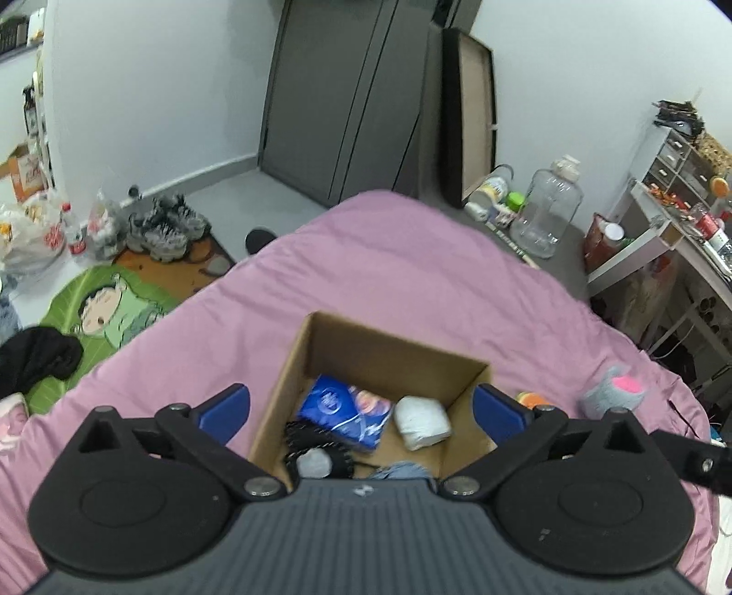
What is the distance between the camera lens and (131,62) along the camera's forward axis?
676 mm

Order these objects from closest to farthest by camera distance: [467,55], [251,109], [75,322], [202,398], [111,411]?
[111,411] < [202,398] < [467,55] < [75,322] < [251,109]

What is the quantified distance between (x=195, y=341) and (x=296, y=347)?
14.4 centimetres

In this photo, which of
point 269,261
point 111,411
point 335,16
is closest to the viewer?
point 111,411

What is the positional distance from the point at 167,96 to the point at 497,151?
112.4cm

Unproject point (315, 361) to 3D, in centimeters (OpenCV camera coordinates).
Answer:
(-4.1, 4.9, 29.2)

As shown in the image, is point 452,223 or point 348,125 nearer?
point 452,223

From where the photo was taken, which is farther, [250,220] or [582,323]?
[250,220]

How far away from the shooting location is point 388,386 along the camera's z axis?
29.4 centimetres

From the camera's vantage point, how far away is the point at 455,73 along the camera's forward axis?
54.7 centimetres

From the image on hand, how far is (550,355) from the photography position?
16.30 inches

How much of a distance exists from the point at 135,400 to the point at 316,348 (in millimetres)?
176

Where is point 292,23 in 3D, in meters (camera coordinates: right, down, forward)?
(-0.281, -1.124, 0.991)

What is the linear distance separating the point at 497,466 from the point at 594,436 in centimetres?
3.1

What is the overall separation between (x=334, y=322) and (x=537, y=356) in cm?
29.8

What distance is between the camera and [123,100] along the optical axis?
749 millimetres

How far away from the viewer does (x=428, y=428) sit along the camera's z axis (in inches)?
10.66

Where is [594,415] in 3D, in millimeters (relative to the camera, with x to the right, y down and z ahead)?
(279, 134, 327)

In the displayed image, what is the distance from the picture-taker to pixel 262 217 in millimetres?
1234

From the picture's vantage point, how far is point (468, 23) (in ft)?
2.328

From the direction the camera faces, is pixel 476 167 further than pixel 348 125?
No

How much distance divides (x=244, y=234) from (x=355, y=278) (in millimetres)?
860

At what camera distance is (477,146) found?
782 millimetres
